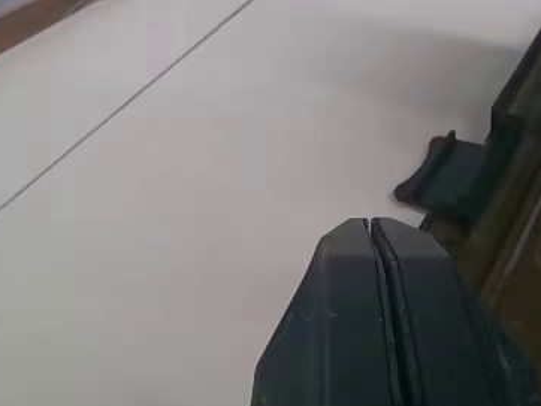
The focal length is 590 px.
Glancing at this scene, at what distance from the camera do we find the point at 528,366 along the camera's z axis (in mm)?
63

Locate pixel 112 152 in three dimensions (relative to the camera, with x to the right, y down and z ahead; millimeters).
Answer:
(-66, -21, 254)

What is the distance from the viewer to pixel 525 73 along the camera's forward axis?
21.2 centimetres

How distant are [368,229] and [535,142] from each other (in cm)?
12.9

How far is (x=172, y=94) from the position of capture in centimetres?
27.3

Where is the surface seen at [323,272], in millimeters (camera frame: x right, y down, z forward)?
(7, 9, 73)

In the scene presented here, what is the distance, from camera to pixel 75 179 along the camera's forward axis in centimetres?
24.7

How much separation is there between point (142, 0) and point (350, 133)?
182 mm

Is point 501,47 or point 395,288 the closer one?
point 395,288

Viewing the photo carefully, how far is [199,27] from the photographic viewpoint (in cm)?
30.8

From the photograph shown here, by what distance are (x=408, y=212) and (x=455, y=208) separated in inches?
0.65

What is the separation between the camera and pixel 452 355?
6.1 centimetres

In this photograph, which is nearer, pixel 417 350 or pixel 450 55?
pixel 417 350

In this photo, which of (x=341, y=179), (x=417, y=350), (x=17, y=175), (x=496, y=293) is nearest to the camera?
(x=417, y=350)

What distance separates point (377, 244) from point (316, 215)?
12.3 cm

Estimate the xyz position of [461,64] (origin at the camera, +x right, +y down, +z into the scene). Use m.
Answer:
(0.078, -0.057, 0.235)

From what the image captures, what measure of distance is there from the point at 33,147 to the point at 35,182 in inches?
0.97

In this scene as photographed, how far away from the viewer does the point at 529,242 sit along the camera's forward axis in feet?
0.556

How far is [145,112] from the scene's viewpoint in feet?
0.881

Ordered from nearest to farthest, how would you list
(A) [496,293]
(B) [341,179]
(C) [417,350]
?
(C) [417,350]
(A) [496,293]
(B) [341,179]

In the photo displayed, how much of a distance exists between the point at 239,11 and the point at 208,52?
0.134ft

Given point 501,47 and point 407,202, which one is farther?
point 501,47

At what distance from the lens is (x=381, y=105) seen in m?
0.231
